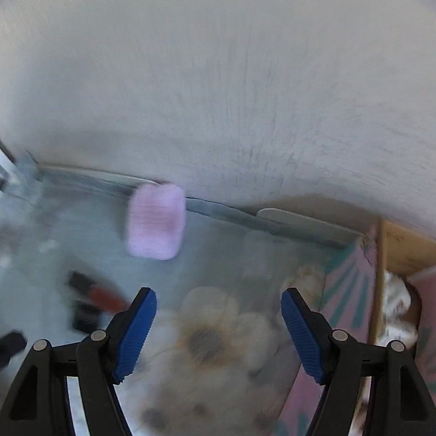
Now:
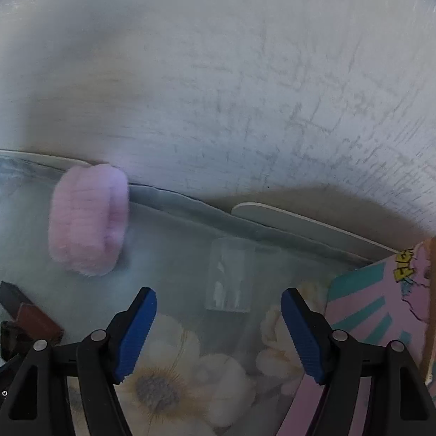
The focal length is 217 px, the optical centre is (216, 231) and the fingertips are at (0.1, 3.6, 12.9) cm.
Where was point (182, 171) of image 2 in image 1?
[224, 189]
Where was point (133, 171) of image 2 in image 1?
[188, 188]
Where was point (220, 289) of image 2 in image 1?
[250, 267]
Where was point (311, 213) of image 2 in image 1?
[308, 212]
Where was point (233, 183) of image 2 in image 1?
[258, 195]
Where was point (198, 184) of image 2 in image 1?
[235, 197]
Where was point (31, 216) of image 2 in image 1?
[100, 221]
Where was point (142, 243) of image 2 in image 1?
[195, 238]
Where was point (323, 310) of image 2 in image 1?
[322, 282]
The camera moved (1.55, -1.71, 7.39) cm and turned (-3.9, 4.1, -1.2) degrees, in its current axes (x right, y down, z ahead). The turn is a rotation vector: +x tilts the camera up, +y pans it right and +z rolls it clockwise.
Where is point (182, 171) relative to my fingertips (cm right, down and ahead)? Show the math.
Match in image 1: (224, 189)
Lens distortion: too large to triangulate
Depth by eye ≈ 14.0 cm
Right of the camera ≈ -2.3 cm
Down from the camera ≈ -4.0 cm
From the fingertips = (right, down, depth) − fingertips = (-2.3, -4.0, 14.0) − (0.1, 3.6, 12.9) = (-2.4, -7.6, 1.1) cm
If I closed now, would that point be between the fingertips? no
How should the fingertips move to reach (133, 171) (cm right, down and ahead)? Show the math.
Match in image 1: (188, 188)
Lens distortion: too large to triangulate
Depth by eye ≈ 15.1 cm
Right of the camera ≈ -6.3 cm
Down from the camera ≈ -4.6 cm
From the fingertips = (right, down, depth) − fingertips = (-6.3, -4.6, 15.1) − (0.1, 3.6, 12.9) = (-6.4, -8.2, 2.2) cm
If I closed now, would that point be between the fingertips? no
